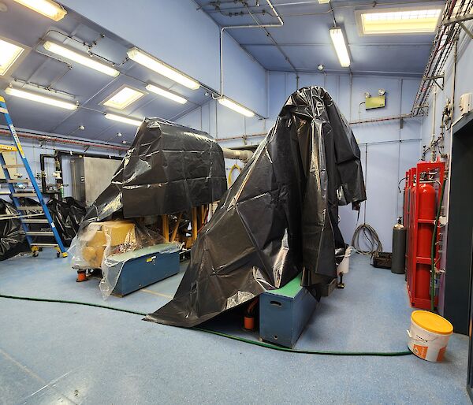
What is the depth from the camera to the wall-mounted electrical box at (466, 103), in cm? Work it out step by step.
Opposite edges: (465, 93), (465, 114)
Real span across the line of sight ≈ 17.1 cm
Apparent span = 114 − 93 = 21 px
Focal length ≈ 260 px
Distance from the camera = focal length × real span ÷ apparent span = 260 × 17.1 ÷ 21 = 211.7 cm
